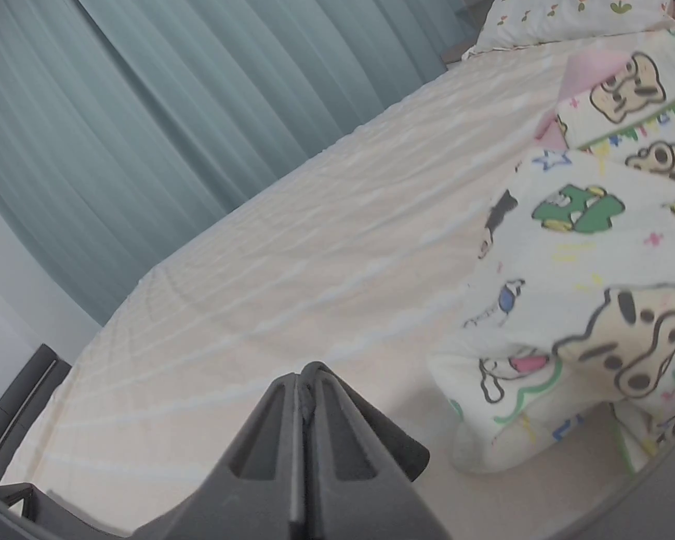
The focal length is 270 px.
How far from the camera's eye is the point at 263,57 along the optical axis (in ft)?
2.948

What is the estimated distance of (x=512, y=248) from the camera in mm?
128

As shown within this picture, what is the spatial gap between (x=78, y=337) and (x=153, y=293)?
1772mm

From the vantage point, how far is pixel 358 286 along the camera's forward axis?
257mm

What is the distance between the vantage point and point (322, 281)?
29.3 cm

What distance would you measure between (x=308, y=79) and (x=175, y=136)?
696 mm

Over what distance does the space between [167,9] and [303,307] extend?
1425 millimetres

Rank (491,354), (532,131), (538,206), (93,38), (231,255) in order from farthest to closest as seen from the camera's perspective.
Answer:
1. (93,38)
2. (231,255)
3. (532,131)
4. (538,206)
5. (491,354)

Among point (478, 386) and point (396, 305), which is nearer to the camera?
point (478, 386)

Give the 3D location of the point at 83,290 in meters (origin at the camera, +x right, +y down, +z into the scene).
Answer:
(-1.975, 0.227, 1.560)

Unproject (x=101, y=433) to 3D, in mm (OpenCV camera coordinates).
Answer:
(-339, 261, 280)

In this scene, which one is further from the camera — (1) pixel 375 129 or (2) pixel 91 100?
(2) pixel 91 100

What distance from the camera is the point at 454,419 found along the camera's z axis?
0.430 ft

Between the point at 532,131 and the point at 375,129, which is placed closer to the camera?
the point at 532,131

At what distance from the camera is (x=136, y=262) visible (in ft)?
4.792

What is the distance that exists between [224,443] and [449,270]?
0.750 feet

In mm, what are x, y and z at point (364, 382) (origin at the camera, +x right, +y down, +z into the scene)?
(19, 76, 179)

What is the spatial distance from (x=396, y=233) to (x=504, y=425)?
21.7 centimetres

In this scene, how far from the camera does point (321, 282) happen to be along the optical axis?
29.5 centimetres

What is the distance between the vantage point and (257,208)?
29.45 inches

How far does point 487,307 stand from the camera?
0.121m

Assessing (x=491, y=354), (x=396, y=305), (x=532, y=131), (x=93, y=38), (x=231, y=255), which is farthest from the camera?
(x=93, y=38)

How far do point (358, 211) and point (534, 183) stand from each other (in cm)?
24.9
